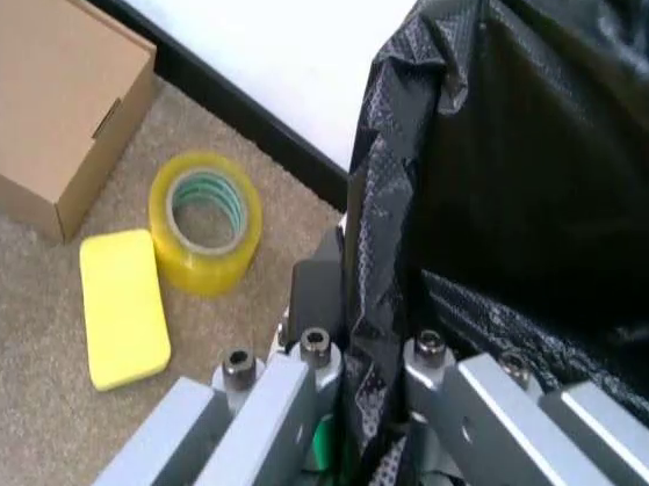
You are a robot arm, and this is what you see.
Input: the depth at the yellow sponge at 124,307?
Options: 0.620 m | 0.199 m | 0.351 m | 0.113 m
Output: 0.351 m
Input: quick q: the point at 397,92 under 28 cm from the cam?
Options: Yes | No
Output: Yes
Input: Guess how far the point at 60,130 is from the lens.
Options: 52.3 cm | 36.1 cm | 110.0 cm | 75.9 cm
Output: 36.1 cm
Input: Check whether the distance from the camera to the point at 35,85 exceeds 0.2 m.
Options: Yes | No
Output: Yes
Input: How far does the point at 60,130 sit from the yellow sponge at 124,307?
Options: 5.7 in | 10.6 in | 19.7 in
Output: 5.7 in
